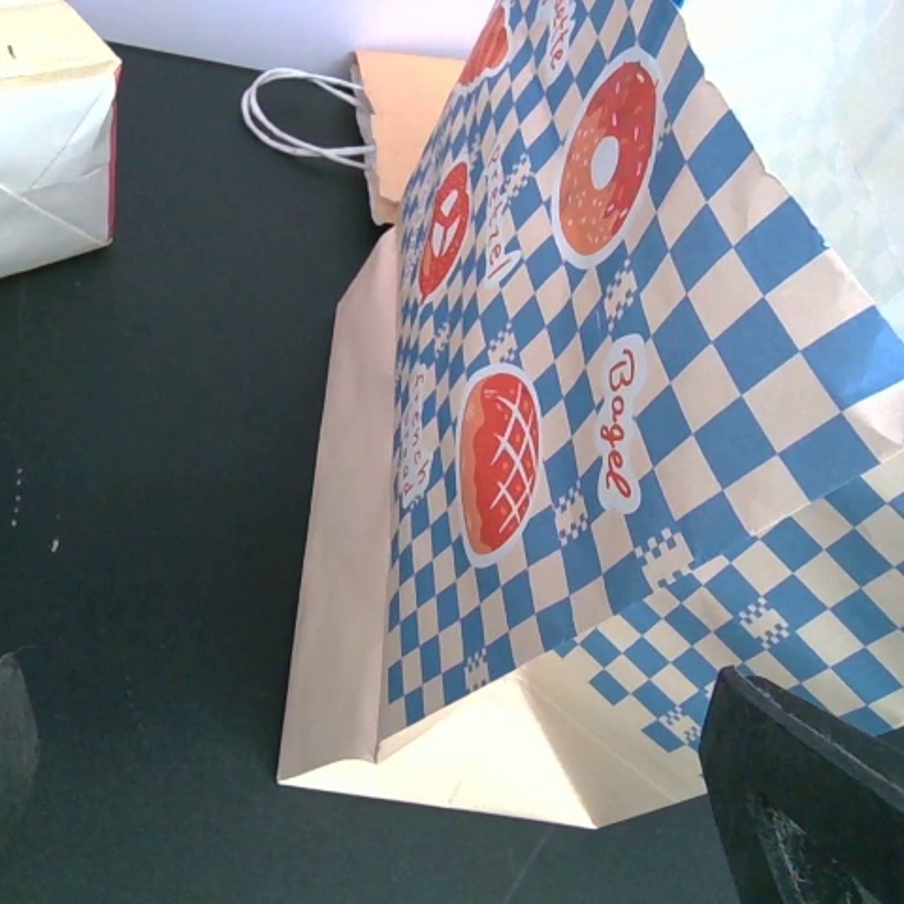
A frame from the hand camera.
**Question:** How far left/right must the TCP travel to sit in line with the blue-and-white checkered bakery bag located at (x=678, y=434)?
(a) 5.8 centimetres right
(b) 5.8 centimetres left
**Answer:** a

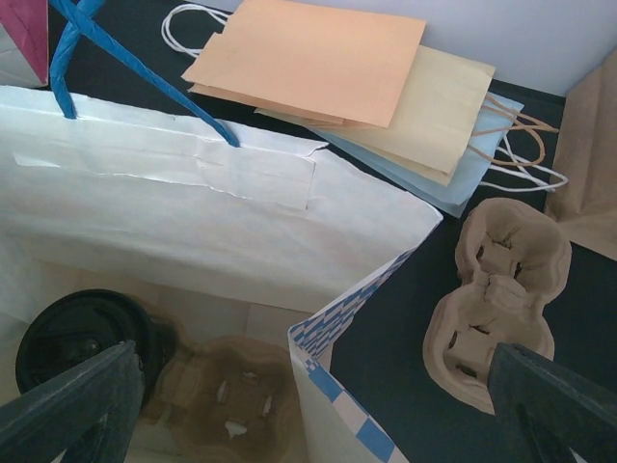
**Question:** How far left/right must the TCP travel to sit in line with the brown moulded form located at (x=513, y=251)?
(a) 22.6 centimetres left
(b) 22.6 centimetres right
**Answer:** b

